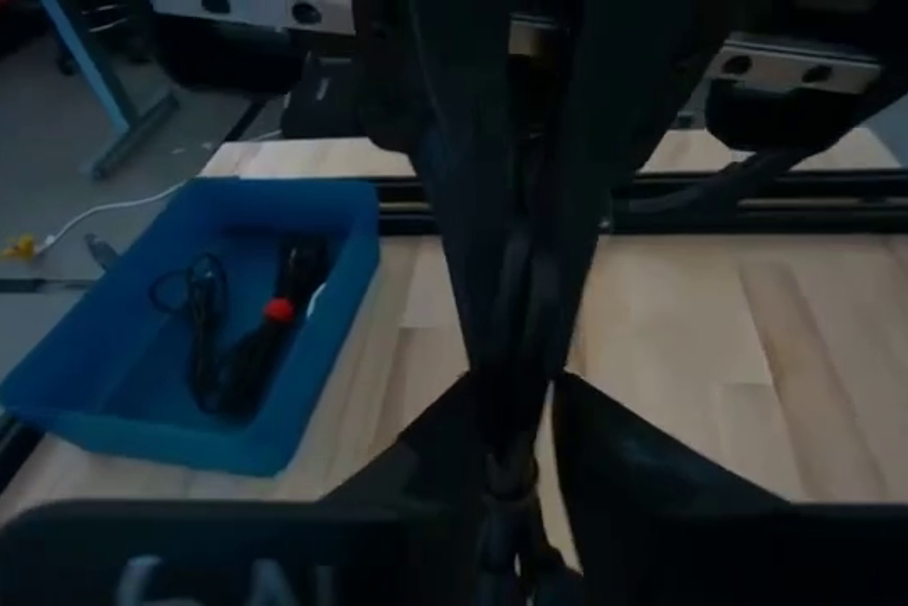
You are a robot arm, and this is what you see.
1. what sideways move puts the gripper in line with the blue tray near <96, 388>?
Something like 0.303 m to the left.
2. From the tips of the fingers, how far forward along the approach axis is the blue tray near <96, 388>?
Still 0.268 m.
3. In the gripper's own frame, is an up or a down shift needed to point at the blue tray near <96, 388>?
You'd move down.
